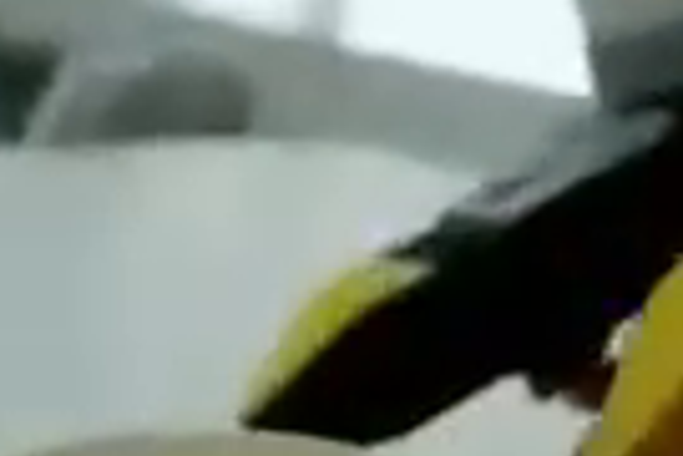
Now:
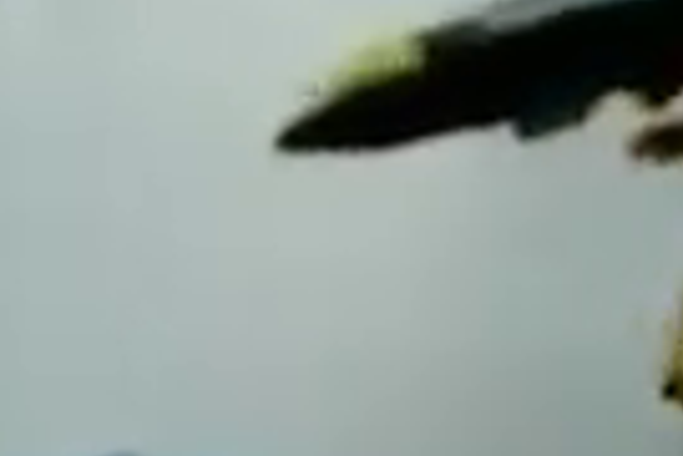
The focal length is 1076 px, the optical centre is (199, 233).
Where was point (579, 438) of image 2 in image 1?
out of view
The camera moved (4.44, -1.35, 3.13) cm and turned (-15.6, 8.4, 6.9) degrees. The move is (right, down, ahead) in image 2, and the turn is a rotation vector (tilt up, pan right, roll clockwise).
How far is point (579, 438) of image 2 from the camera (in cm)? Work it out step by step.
In image 1: out of view, so can't triangulate
Depth by eye ≈ 41.4 cm
